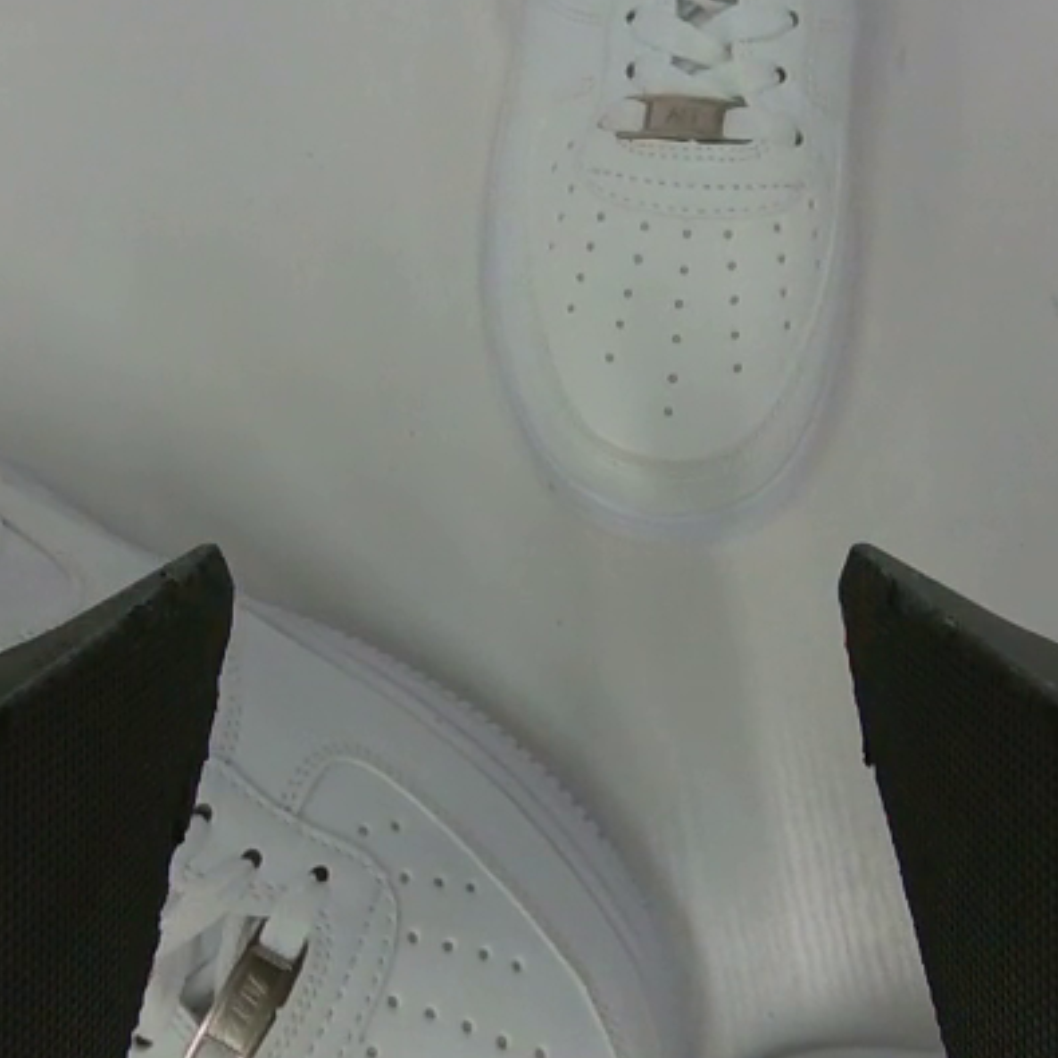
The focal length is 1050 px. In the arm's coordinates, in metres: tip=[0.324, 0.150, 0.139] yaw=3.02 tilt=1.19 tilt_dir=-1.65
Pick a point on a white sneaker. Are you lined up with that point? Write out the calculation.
White sneaker: at (665, 293)
Where the gripper would land if lowered straight down: (587, 669)
Error right in the picture ≈ 0.023 m
Error up in the picture ≈ 0.076 m
Picture right, in the arm's axes = (cos(yaw), sin(yaw)) = (cos(3.02), sin(3.02)) = (-0.993, 0.121)
Picture up, in the arm's axes = (-sin(yaw), cos(yaw)) = (-0.121, -0.993)
Move = error right × picture right + error up × picture up = 0.023 × (-0.993, 0.121) + 0.076 × (-0.121, -0.993) = (-0.032, -0.073) m
Goal = tip + move = (0.324, 0.150) + (-0.032, -0.073) = (0.292, 0.077) m
Length of the move = √((-0.032)² + (-0.073)²) = 0.080 m
Lined up (within 0.02 m)? 0.080 ≥ 0.02, so no
